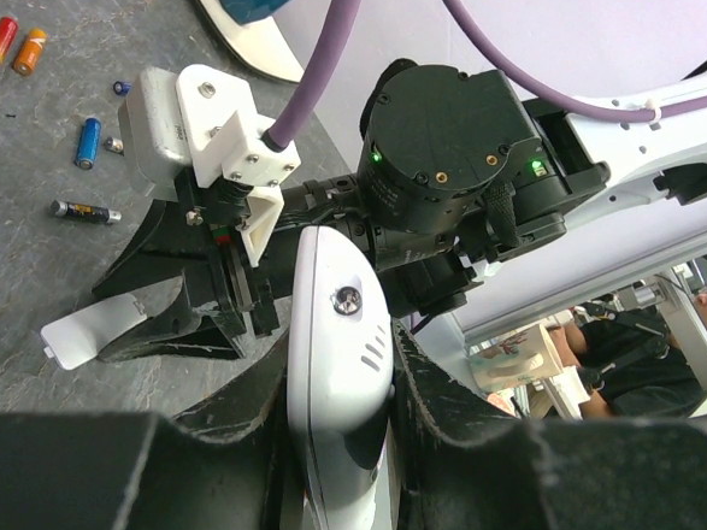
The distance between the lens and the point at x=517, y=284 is 84.7 cm.
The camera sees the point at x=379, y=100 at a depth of 17.8 cm.
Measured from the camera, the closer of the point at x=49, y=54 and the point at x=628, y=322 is the point at x=49, y=54.
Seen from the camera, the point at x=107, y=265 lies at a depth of 30.5 cm.
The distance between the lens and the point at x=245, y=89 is 18.1 cm.
